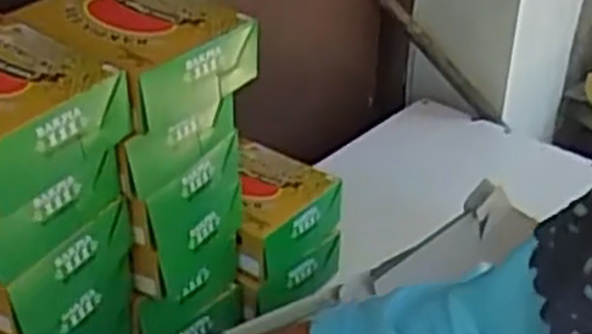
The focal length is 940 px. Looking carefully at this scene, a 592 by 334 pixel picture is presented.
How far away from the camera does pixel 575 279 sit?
0.349m

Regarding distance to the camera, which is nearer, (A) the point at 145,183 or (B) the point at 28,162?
(B) the point at 28,162

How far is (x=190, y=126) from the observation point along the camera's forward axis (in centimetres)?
75.2

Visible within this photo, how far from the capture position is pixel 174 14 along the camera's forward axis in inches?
29.02

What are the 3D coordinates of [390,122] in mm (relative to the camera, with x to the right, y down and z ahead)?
(119, -56, 1200)

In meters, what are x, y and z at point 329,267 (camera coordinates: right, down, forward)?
(0.034, 0.101, 0.944)

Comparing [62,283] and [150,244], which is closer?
[62,283]

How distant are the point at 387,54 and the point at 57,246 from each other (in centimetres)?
65.5

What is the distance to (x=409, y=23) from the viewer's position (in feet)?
3.997

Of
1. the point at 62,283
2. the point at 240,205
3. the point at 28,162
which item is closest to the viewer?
the point at 28,162

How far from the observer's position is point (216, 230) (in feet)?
2.691

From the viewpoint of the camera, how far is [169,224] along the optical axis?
768 mm

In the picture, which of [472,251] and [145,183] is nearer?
[145,183]

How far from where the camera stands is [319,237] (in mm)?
916

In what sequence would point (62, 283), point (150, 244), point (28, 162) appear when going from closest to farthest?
point (28, 162)
point (62, 283)
point (150, 244)

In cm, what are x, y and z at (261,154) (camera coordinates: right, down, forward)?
(-3.5, -1.3, 95.9)

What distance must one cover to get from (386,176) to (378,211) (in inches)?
1.78

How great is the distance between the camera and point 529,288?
0.380 metres

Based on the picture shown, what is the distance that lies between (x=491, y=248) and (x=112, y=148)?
0.398 metres

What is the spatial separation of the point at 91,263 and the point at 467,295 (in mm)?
364

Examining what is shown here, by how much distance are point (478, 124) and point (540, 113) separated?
13.3cm

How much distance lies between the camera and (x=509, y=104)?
1.258 meters

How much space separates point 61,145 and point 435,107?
72.4 centimetres
